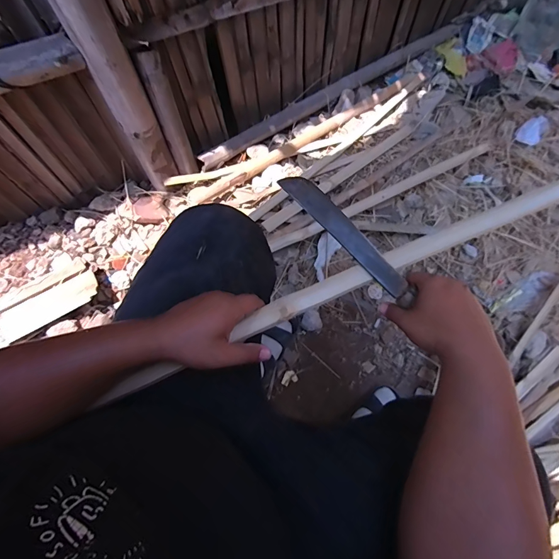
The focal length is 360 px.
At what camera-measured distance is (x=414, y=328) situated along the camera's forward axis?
0.404 metres

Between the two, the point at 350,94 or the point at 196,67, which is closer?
the point at 196,67

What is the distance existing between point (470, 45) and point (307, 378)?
3.763 ft

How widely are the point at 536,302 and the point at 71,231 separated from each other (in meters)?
1.115

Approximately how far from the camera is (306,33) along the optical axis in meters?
0.846

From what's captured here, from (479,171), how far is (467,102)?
228 mm

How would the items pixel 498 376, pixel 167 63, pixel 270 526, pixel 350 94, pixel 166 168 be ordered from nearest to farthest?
pixel 498 376 < pixel 270 526 < pixel 167 63 < pixel 166 168 < pixel 350 94

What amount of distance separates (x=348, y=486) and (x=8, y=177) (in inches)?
34.04

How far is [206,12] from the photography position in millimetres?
662

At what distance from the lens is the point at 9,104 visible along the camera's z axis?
0.613 meters

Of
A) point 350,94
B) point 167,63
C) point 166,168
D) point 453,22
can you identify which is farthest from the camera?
point 453,22

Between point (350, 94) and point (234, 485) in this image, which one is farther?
point (350, 94)

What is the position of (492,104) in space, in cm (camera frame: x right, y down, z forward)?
(61.4, -50.8, 102.7)

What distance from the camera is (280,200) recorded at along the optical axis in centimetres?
90.1

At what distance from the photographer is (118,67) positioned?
0.622 metres

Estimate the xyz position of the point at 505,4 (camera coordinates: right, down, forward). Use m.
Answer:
(0.719, -0.877, 1.117)

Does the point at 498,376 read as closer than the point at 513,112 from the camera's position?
Yes

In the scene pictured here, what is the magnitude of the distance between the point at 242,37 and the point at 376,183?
0.475 metres

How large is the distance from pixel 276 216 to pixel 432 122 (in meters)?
0.568

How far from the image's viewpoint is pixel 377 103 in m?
1.031

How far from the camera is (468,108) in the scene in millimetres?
1025

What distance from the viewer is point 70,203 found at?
86.2 cm

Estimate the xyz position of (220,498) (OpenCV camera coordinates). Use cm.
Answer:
(-6.1, 22.4, 37.8)
